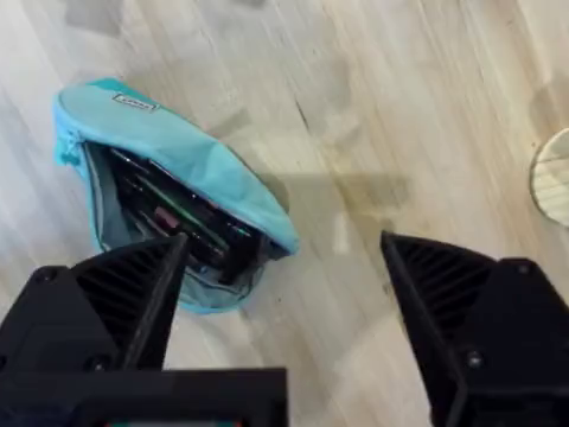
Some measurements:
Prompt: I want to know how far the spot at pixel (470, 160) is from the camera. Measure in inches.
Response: 16.6

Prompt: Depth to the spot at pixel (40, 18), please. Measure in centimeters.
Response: 37.4

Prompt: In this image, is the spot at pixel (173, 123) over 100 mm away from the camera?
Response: Yes

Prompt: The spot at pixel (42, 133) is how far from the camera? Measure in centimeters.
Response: 38.7

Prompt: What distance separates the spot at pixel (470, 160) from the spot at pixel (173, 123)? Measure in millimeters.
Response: 280

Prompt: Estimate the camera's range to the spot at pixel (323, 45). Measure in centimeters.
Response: 39.7

